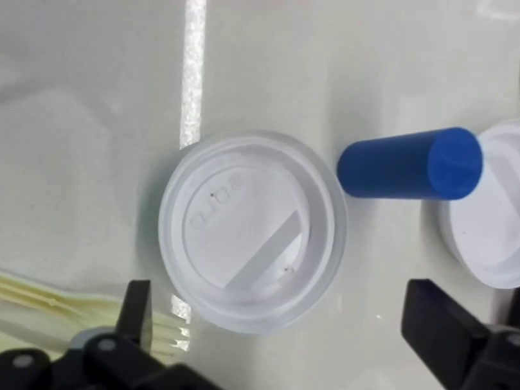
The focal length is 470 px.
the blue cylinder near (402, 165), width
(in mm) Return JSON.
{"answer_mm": 28}
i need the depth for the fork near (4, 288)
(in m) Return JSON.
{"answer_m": 0.200}
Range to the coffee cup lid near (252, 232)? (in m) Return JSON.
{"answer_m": 0.232}
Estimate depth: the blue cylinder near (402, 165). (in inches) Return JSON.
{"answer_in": 7.8}
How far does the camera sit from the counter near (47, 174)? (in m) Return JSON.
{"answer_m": 0.201}
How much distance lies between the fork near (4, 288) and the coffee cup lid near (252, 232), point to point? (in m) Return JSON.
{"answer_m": 0.117}
